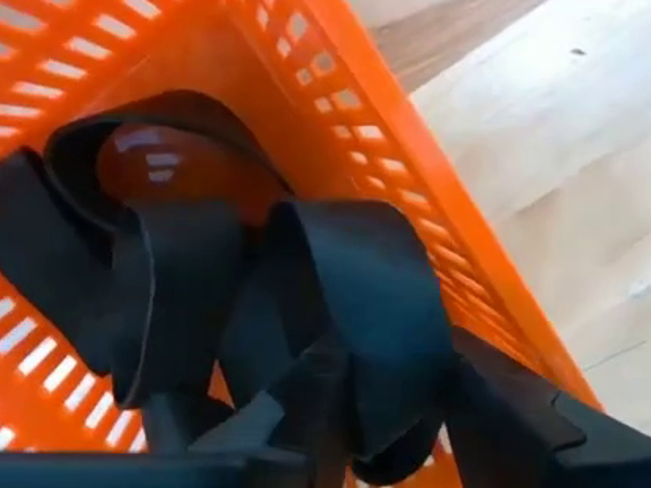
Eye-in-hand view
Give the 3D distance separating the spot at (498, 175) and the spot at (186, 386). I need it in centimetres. 9.4
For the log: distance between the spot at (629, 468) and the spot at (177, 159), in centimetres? 11.5
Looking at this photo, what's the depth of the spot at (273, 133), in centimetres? 12.8
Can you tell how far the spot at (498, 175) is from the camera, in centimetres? 13.6
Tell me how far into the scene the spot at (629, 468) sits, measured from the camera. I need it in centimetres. 4.3
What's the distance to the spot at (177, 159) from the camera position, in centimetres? 13.0
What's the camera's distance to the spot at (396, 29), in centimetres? 12.4
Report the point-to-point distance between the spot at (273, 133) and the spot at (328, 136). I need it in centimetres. 1.4
